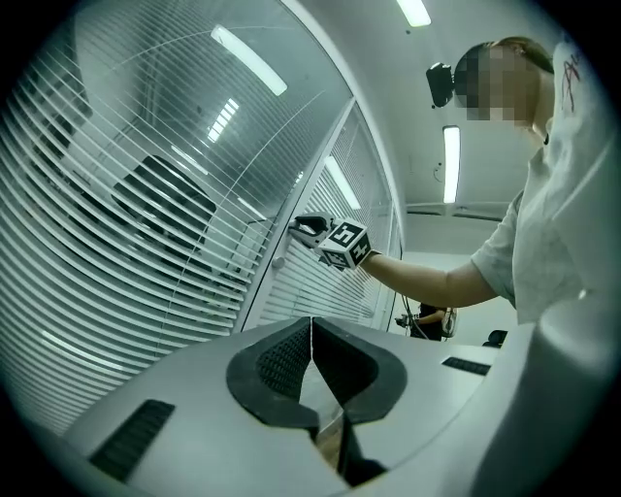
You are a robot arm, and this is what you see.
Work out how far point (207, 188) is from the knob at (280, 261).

23.6 centimeters

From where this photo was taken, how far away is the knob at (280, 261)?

36.2 centimeters

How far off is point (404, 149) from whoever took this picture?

208.0 centimeters

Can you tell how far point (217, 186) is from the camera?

27.3 centimeters

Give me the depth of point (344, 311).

73.2 centimeters

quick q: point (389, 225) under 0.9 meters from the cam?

Nope

